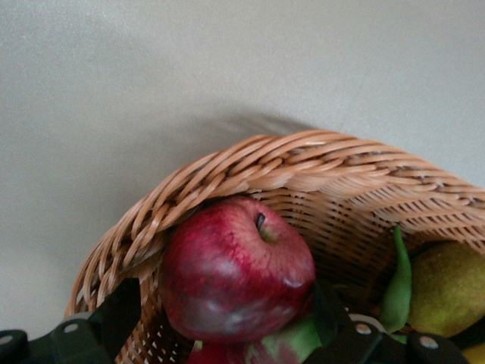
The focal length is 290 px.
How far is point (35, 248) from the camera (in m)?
0.191
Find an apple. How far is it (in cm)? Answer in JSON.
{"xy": [237, 271], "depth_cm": 13.0}
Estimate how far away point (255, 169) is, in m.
0.128
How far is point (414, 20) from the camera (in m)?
0.185
